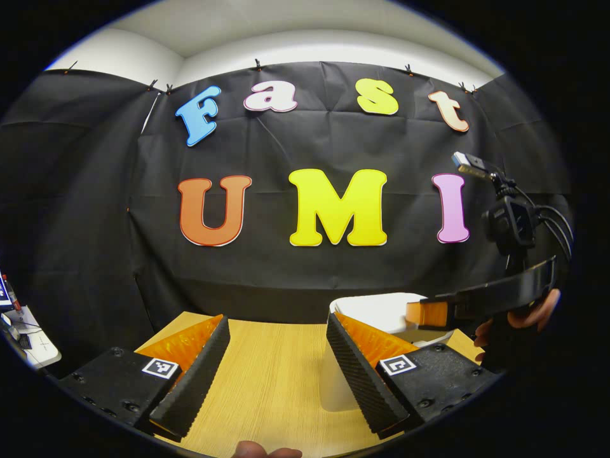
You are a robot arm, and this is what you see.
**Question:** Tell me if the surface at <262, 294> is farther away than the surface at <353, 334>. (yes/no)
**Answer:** Yes.

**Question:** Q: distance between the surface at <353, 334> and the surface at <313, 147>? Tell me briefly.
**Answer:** Around 26.9 inches.

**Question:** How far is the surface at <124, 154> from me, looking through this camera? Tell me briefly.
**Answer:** The surface at <124, 154> sits about 21.0 inches away.

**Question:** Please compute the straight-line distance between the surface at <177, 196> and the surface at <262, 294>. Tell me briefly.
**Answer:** Around 20.6 inches, point to point.

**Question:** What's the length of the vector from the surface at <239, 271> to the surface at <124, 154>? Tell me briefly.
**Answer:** That's roughly 29.2 inches.

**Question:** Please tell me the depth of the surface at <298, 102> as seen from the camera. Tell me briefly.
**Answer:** 26.0 inches or so.

